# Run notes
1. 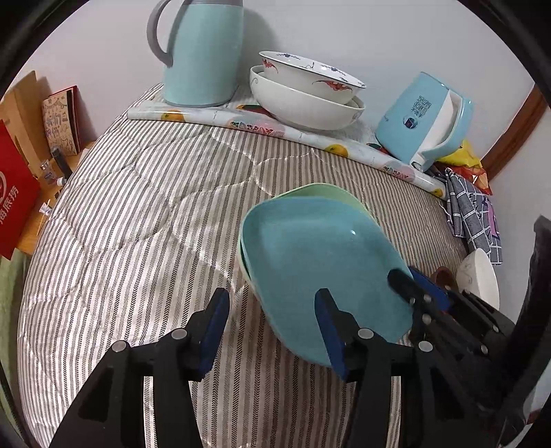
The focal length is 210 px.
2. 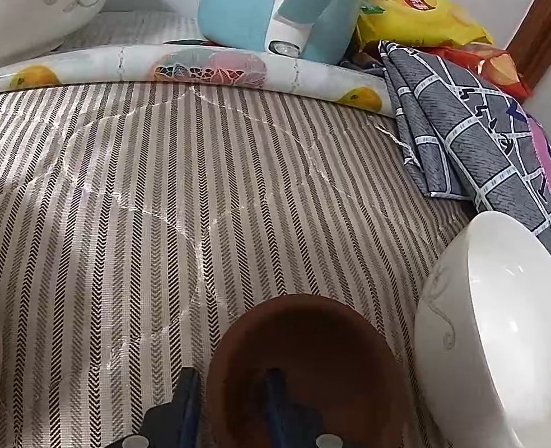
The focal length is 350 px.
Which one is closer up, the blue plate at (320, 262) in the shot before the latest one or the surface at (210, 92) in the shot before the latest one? The blue plate at (320, 262) in the shot before the latest one is closer.
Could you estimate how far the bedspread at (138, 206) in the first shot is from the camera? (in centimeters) Around 18.5 cm.
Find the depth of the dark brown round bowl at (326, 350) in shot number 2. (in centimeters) Roughly 11.9 cm from the viewpoint.
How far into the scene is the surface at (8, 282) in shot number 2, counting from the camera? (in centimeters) Its depth is about 11.3 cm.
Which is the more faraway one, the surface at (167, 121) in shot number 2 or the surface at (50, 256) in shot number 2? The more distant is the surface at (167, 121) in shot number 2.
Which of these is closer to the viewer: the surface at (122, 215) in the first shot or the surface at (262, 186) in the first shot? Going with the surface at (122, 215) in the first shot.
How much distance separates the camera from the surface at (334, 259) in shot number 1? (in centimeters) Approximately 18.7 cm.
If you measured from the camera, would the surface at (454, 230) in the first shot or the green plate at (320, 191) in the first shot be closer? Going with the green plate at (320, 191) in the first shot.
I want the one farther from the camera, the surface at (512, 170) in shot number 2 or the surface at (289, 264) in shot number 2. The surface at (512, 170) in shot number 2, it's more distant.
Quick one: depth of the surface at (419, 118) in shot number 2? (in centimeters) Depth: 23.7 cm.
